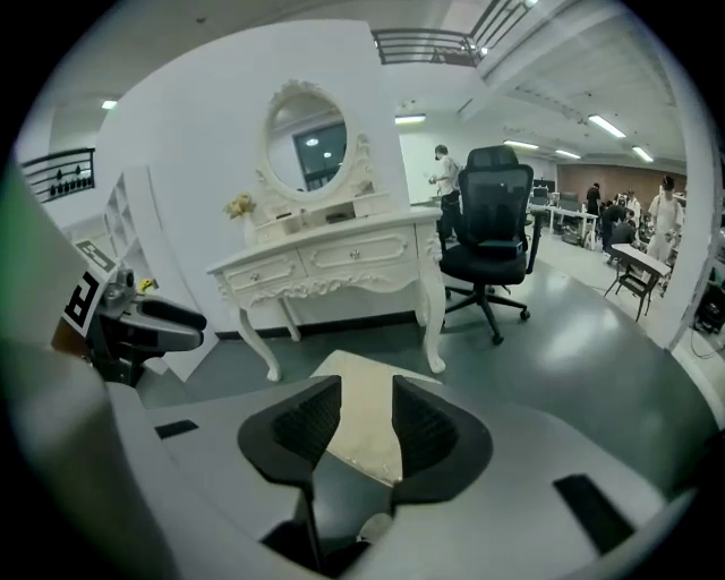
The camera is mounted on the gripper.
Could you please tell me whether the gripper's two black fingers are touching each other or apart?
Apart
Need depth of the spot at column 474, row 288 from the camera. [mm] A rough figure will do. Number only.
1047
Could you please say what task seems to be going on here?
A robot or hand-held gripper seems to be facing a white dressing table, but it isn't holding anything, so the exact task isn't clear.
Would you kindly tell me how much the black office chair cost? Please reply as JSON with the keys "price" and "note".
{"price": null, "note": "The photo doesn't show what the chair cost, so I can't tell."}
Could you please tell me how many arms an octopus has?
An octopus has eight arms.
